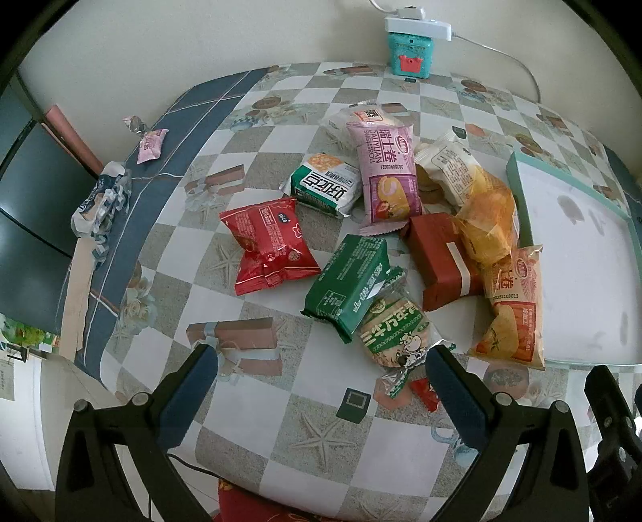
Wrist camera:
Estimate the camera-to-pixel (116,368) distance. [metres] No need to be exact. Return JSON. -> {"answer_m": 0.21}
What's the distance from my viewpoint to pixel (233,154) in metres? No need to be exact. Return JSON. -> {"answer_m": 0.29}
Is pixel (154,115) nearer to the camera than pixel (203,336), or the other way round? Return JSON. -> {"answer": "pixel (203,336)"}
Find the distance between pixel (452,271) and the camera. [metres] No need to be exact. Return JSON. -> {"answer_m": 0.17}
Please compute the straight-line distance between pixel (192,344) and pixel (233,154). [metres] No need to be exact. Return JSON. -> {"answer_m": 0.25}
